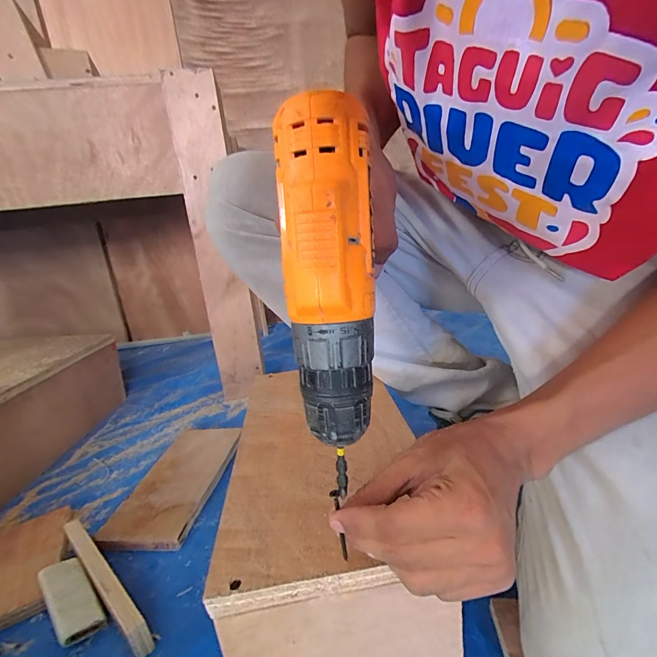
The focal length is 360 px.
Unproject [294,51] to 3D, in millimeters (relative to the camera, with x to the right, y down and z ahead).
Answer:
(-126, -1035, 1329)

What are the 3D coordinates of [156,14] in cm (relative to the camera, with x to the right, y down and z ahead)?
(-61.8, -112.8, 127.7)

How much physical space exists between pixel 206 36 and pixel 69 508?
5.009ft

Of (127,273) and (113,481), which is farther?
(127,273)

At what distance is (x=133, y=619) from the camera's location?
34.8 centimetres

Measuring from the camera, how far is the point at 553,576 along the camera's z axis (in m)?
0.245

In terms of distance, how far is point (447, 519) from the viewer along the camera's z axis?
18.2cm

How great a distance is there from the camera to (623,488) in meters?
0.236

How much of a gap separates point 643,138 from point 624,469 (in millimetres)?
205

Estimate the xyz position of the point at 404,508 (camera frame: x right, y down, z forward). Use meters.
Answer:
(0.041, 0.098, 0.195)

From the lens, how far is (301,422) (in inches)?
15.97

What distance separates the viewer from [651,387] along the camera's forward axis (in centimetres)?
22.8

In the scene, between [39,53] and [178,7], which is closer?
[39,53]

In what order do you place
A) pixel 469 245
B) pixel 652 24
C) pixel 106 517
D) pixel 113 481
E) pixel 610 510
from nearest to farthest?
1. pixel 652 24
2. pixel 610 510
3. pixel 469 245
4. pixel 106 517
5. pixel 113 481

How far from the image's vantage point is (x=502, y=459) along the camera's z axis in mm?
222

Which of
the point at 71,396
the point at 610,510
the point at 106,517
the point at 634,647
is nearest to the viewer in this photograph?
the point at 634,647

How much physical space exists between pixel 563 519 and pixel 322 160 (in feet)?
0.948

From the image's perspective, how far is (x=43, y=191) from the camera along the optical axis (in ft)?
2.406

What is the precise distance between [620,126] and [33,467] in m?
0.897

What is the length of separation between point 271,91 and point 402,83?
1351mm

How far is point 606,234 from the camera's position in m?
0.245

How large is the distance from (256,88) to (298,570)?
5.128 ft

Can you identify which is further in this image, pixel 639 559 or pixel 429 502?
pixel 639 559
